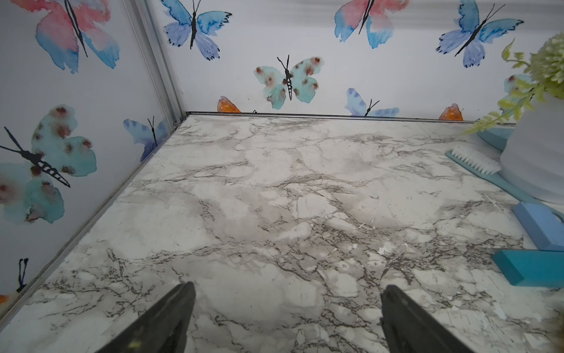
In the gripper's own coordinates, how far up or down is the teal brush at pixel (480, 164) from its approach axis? The gripper should go 32 mm down.
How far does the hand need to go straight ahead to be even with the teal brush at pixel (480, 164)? Estimated 223 mm.
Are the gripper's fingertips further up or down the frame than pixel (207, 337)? In the frame, the gripper's fingertips appear further up.
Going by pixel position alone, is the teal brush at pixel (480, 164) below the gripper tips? No.
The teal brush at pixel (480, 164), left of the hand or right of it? Should be right.
